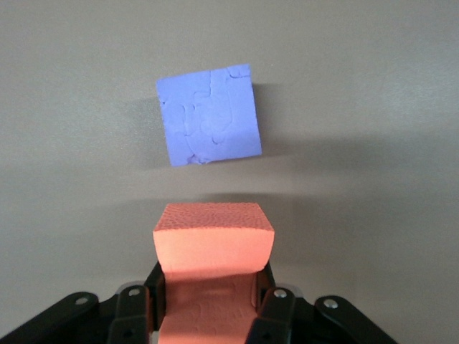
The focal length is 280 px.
Q1. Treating the image as a 2D array with row 0 at the bottom, is the orange block at pixel column 212, row 246 in a higher-numbered row than the blue-purple cube at pixel column 208, row 105?
A1. no

Q2. Reading the photo row by row from the bottom, which of the orange block at pixel column 212, row 246 or the blue-purple cube at pixel column 208, row 105 would you reach first?
A2. the orange block

